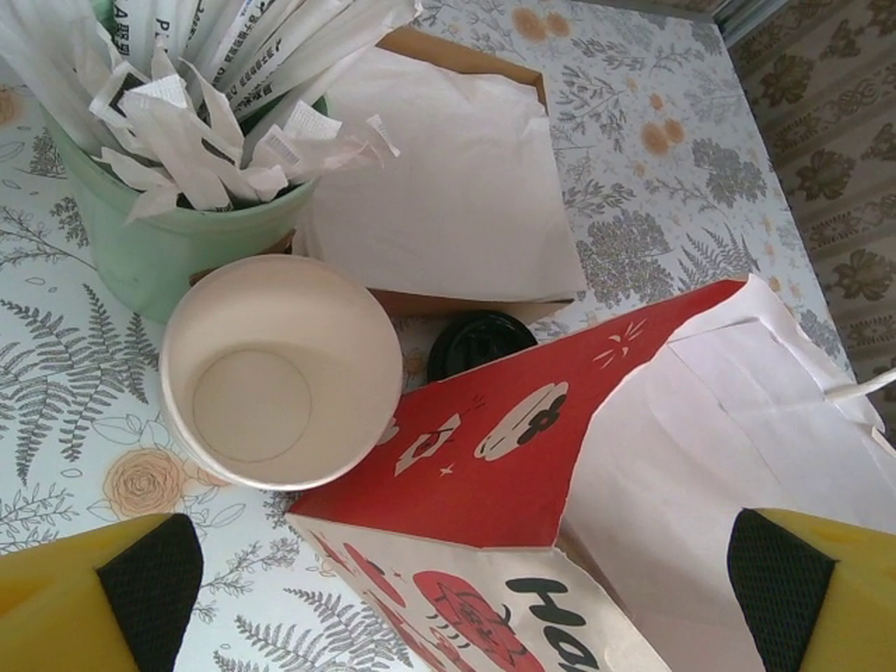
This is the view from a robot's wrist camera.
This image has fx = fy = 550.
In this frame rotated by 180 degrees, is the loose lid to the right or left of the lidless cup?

Left

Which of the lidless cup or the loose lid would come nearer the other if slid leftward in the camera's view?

The loose lid

